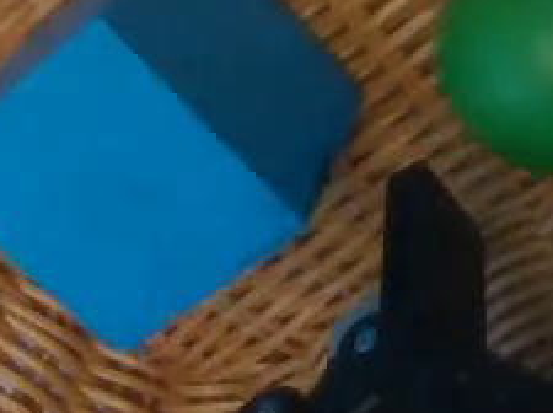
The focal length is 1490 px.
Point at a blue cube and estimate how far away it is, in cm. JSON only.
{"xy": [160, 133], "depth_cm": 24.6}
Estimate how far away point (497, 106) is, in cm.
25.7
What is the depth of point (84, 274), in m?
0.265
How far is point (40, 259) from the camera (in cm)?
26.4
